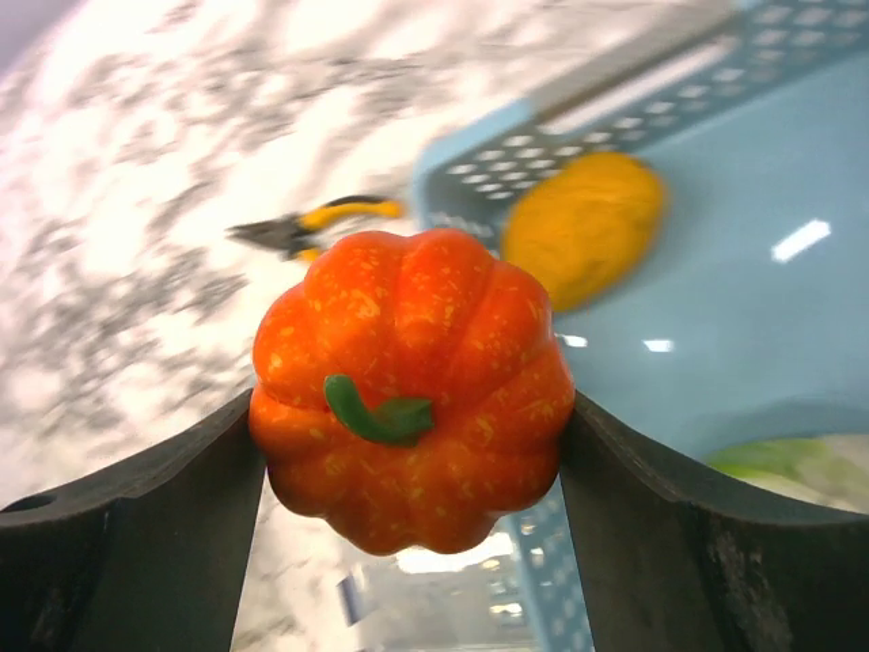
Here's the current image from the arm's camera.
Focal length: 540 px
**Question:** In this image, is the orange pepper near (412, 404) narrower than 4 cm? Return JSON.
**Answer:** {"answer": false}

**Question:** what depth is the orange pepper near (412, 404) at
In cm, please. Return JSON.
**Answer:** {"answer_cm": 10.6}

